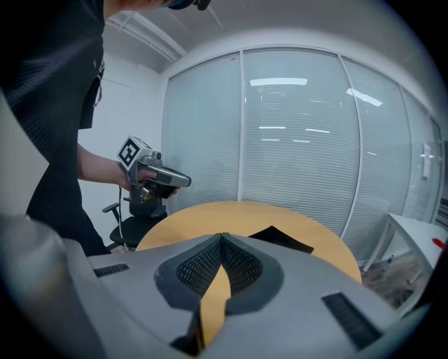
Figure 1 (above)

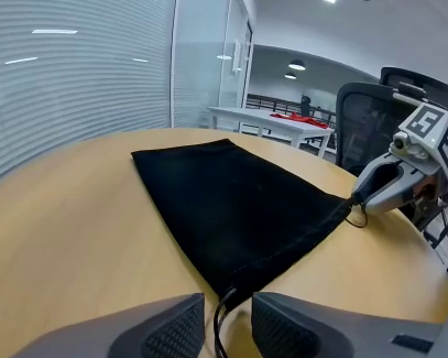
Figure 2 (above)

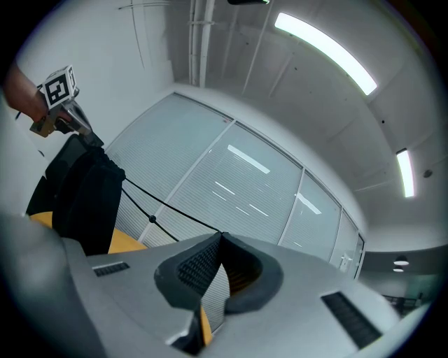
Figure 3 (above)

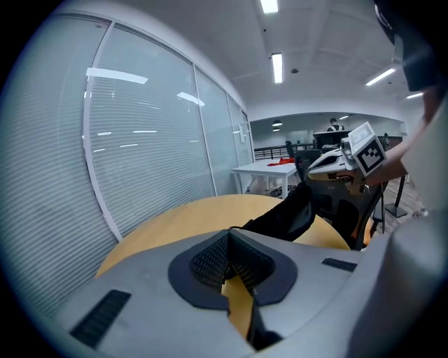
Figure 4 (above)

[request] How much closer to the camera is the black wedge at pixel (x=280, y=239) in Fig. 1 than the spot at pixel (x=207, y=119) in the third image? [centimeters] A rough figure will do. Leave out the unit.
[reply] 76
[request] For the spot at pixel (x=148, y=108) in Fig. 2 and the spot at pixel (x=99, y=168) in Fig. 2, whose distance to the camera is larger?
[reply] spot at pixel (x=148, y=108) in Fig. 2
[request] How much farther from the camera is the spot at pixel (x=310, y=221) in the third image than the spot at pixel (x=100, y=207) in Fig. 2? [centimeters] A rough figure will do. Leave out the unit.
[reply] 83
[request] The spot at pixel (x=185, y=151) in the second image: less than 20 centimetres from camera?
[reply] No.
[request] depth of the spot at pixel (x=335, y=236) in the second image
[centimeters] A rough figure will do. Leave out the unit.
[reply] 17
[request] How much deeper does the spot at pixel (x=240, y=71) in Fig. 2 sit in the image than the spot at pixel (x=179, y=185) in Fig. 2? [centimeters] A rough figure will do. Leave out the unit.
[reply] 260
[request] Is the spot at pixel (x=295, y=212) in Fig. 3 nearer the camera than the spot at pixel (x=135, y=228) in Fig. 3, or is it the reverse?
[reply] spot at pixel (x=135, y=228) in Fig. 3
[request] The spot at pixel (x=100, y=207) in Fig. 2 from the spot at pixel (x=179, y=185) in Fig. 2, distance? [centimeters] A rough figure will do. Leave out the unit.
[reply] 11
